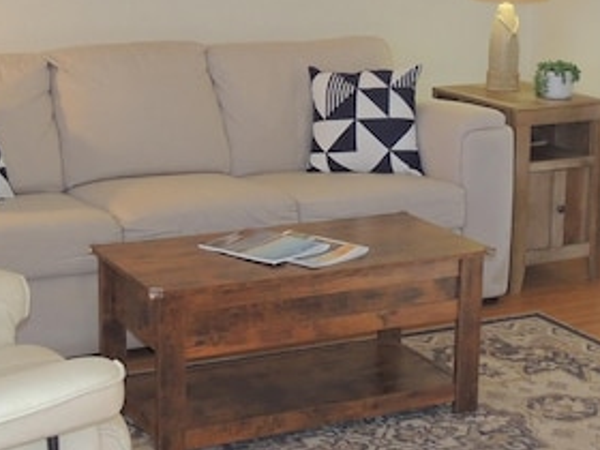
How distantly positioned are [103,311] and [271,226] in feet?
2.61

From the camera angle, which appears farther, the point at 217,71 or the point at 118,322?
the point at 217,71

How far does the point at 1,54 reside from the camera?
5060 mm

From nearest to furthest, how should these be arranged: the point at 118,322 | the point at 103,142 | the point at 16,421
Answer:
1. the point at 16,421
2. the point at 118,322
3. the point at 103,142

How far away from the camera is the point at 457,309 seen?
410 cm

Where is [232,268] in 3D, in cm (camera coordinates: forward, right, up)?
(383, -18, -12)

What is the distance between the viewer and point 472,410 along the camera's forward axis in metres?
4.16

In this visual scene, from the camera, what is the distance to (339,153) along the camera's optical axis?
16.9 ft

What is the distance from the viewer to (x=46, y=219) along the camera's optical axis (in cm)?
440

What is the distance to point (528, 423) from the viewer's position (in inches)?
161

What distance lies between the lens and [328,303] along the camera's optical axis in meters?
3.88

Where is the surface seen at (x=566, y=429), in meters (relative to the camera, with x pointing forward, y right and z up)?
(4.03, 0.74, -0.57)

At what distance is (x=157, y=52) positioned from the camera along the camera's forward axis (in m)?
5.20

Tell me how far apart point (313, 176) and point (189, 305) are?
4.87ft

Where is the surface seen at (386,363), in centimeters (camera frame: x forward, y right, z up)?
(428, 26, -41)

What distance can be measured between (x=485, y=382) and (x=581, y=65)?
2.12 metres

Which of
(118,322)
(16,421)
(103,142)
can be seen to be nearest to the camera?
(16,421)

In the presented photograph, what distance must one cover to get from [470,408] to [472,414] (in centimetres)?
2

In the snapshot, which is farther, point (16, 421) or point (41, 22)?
point (41, 22)

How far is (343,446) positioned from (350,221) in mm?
806

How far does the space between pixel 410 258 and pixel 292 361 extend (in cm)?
54

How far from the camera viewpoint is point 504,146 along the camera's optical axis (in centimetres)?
506

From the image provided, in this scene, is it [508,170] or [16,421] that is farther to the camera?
[508,170]
